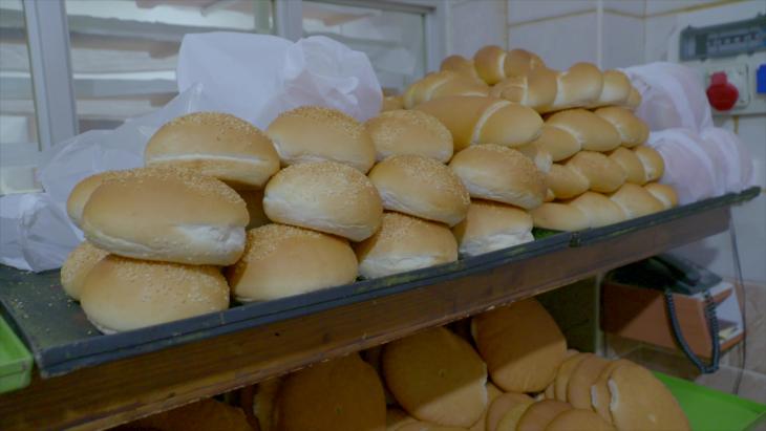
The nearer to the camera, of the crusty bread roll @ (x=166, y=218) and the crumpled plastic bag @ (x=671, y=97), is the crusty bread roll.
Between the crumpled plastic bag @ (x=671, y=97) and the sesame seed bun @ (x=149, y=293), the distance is 34.1 inches.
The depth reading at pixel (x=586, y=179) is 38.4 inches.
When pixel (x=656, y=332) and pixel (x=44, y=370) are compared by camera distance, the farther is pixel (x=656, y=332).
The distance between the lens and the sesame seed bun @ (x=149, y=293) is 22.1 inches.
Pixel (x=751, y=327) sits 50.5 inches from the camera.
